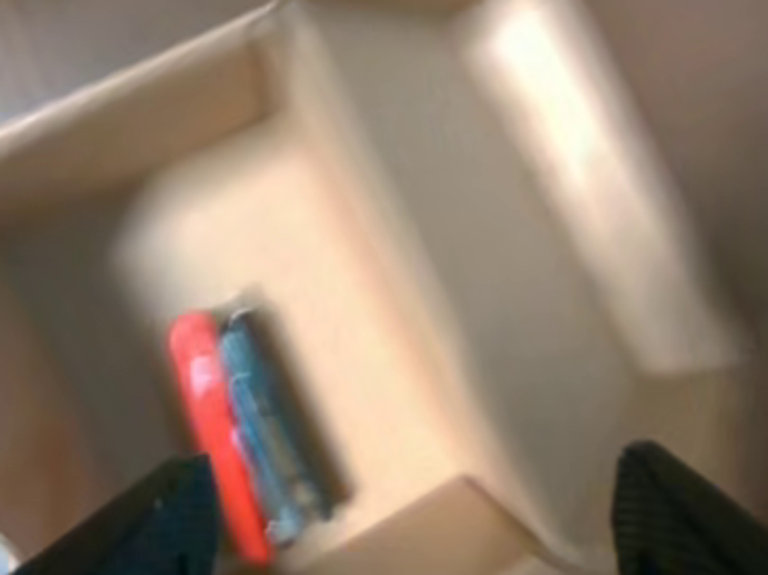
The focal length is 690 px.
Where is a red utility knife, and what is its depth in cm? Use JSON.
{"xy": [195, 354], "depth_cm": 29.7}
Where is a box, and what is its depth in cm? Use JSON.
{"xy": [225, 168], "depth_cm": 30.6}
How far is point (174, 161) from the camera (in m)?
0.295
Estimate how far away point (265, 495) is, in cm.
29.4
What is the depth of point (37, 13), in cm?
30.2
